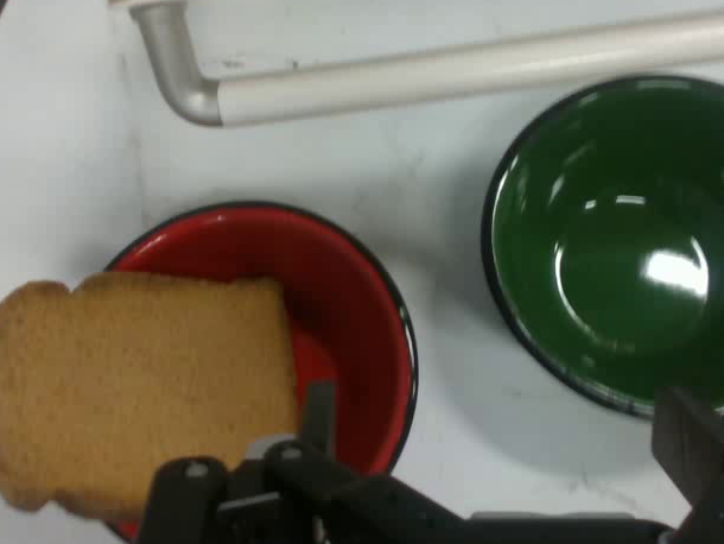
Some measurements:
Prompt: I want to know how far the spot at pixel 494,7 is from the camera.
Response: 0.402m

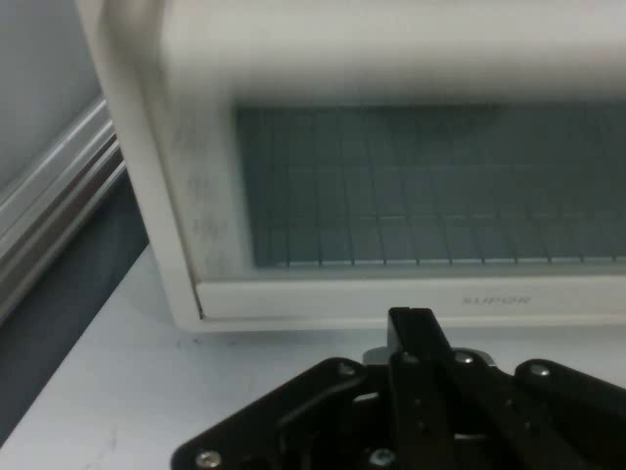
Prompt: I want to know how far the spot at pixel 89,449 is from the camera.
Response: 0.373m

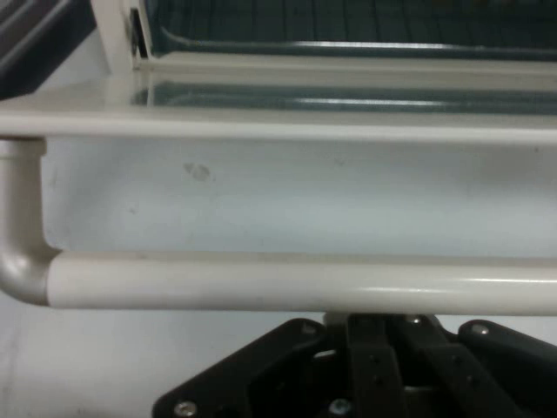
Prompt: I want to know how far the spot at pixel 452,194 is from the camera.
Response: 0.364m

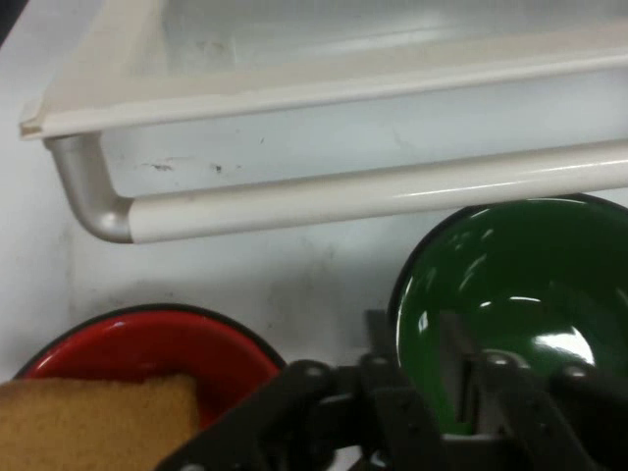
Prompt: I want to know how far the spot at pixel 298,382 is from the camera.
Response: 0.127m

